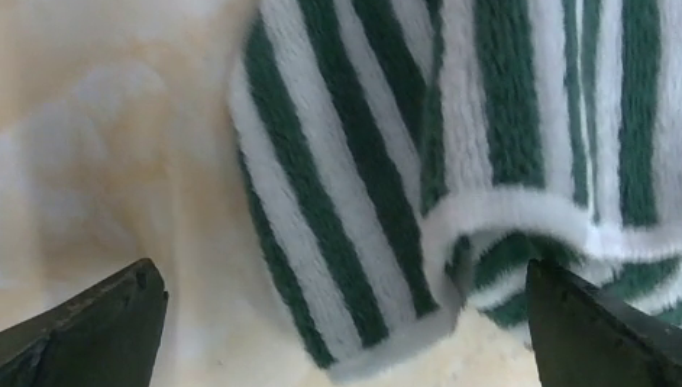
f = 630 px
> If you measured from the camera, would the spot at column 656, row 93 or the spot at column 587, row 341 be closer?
The spot at column 587, row 341.
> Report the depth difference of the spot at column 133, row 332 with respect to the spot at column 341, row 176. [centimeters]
Around -3.0 cm.
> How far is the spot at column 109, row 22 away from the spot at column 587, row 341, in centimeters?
Around 12.1 cm.
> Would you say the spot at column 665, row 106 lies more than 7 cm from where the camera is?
Yes.
